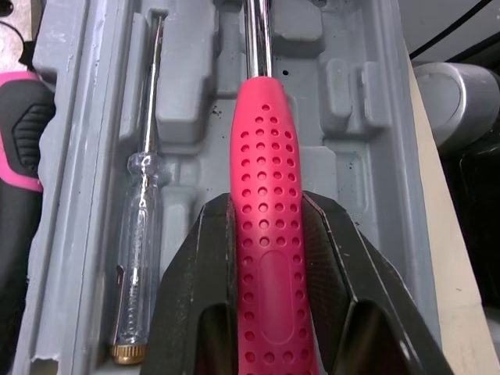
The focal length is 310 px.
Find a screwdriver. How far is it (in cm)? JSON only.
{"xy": [275, 326], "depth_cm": 7.8}
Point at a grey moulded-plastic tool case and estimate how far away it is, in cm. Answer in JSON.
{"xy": [341, 52], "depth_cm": 13.1}
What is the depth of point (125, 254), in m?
0.099
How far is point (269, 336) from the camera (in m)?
0.078
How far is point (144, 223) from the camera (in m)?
0.103
